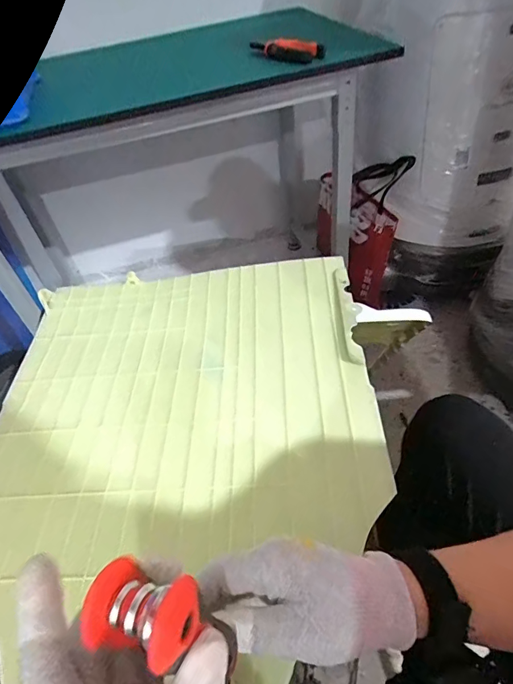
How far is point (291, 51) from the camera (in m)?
0.879
